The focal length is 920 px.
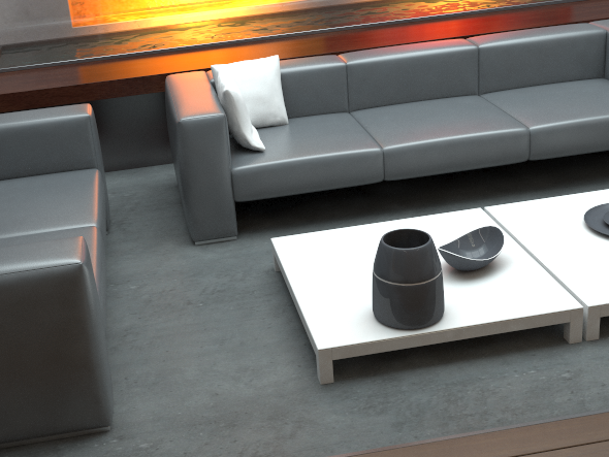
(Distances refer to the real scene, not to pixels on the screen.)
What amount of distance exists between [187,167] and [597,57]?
251cm

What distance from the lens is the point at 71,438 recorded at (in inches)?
123

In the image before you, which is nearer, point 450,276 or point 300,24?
point 450,276

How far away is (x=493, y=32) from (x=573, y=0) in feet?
3.20

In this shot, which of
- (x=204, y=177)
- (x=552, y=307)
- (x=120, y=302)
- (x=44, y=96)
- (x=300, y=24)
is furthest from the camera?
(x=300, y=24)

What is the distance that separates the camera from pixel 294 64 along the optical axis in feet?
16.4

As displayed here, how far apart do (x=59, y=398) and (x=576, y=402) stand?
174 cm

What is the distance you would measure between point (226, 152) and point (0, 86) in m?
1.83

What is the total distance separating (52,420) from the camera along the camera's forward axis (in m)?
3.07

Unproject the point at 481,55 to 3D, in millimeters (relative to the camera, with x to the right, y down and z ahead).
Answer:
(985, -969, 5154)

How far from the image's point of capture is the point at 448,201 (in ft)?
15.8

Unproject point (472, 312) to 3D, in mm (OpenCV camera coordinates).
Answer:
(621, 310, 3460)

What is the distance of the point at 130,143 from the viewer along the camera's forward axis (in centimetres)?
557

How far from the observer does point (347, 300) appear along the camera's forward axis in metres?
3.60

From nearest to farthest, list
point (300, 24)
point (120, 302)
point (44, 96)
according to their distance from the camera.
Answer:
point (120, 302)
point (44, 96)
point (300, 24)

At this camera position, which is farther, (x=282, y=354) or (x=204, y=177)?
(x=204, y=177)

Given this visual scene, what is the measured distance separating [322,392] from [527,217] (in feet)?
4.78

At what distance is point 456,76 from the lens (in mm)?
5167

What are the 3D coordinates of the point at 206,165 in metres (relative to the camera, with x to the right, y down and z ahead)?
(-0.47, -0.30, 4.34)

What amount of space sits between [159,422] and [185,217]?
1.53 m

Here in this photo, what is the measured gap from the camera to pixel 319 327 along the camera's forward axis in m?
3.42

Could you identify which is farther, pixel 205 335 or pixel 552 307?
pixel 205 335

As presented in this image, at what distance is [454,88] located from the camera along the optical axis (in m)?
5.19
